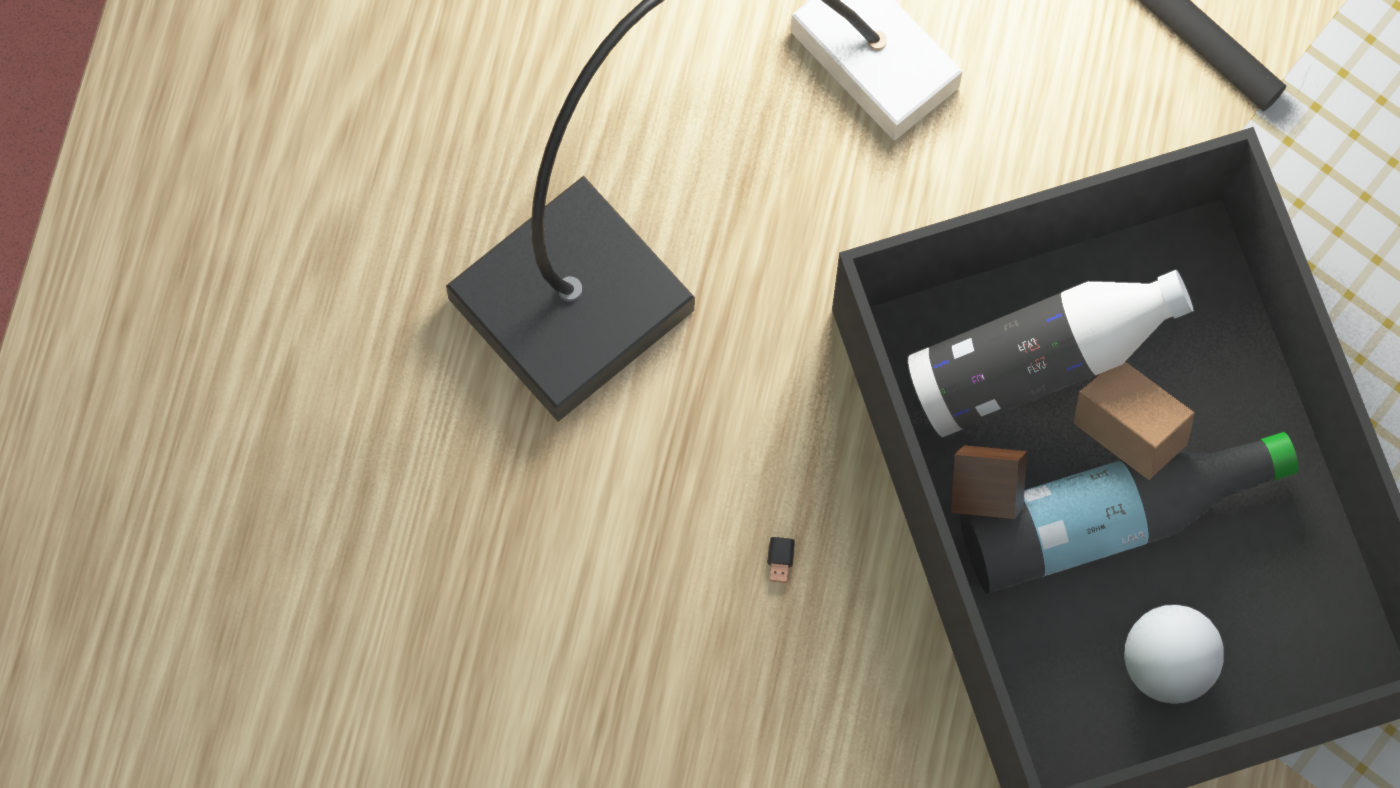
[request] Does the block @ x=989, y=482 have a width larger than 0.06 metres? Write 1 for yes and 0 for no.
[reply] 0
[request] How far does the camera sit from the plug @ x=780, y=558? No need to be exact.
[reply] I'd say 2.4 metres.
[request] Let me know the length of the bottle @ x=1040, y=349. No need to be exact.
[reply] It measures roughly 0.2 metres.
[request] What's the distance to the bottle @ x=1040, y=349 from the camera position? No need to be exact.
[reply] It's roughly 2.3 metres from the lens.
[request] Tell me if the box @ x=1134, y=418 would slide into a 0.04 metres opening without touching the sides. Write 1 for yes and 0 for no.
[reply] 0
